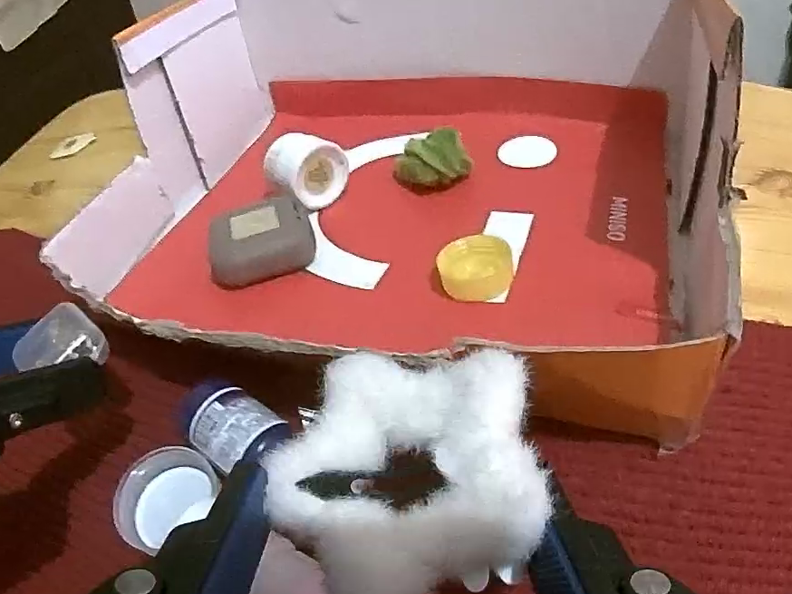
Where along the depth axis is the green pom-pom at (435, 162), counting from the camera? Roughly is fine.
26cm
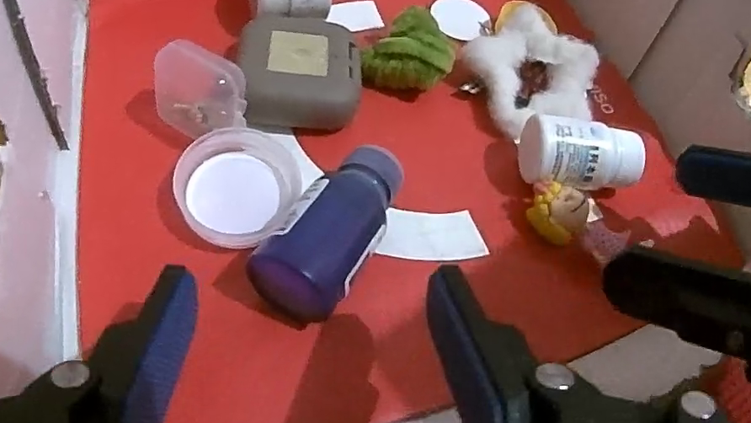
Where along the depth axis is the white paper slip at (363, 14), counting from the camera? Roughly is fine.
24cm
